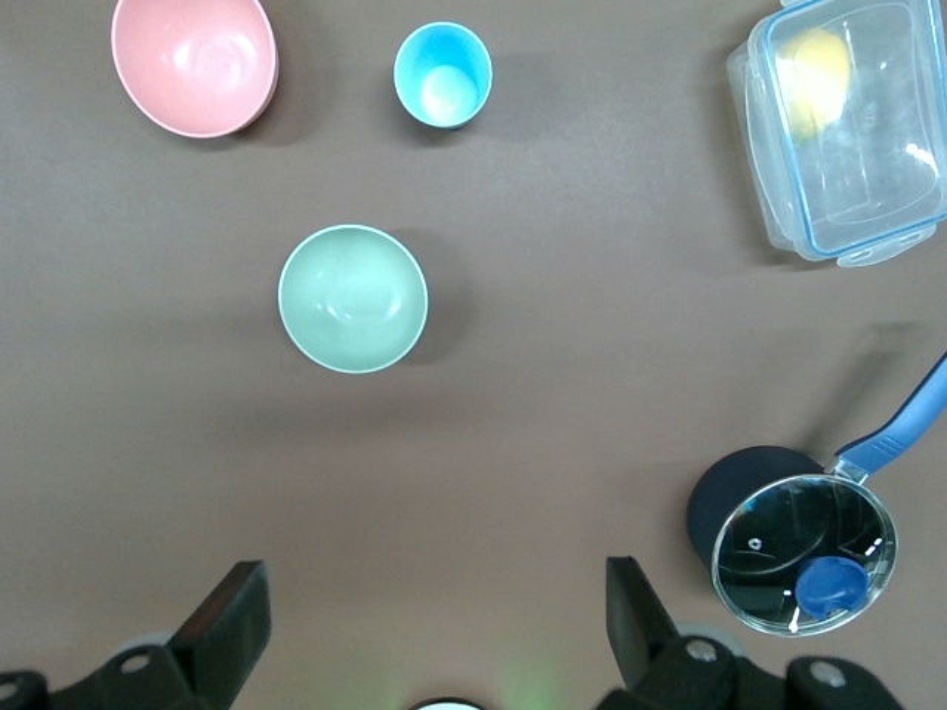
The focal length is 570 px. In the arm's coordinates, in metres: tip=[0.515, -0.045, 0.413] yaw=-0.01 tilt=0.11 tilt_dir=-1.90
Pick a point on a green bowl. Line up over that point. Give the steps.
Green bowl: pixel (352, 289)
Spot straight below the gripper: (476, 323)
Offset right in the picture ≈ -0.116 m
Offset up in the picture ≈ 0.038 m
Picture right, in the arm's axes = (cos(yaw), sin(yaw)) = (cos(-0.01), sin(-0.01)) = (1.000, -0.010)
Picture up, in the arm's axes = (-sin(yaw), cos(yaw)) = (0.010, 1.000)
Move = offset right × picture right + offset up × picture up = -0.116 × (1.000, -0.010) + 0.038 × (0.010, 1.000) = (-0.116, 0.039) m
New position = tip + move = (0.515, -0.045) + (-0.116, 0.039) = (0.399, -0.006) m
Length of the move = √((-0.116)² + 0.039²) = 0.122 m
Already lined up (within 0.02 m)? 0.122 ≥ 0.02, so no
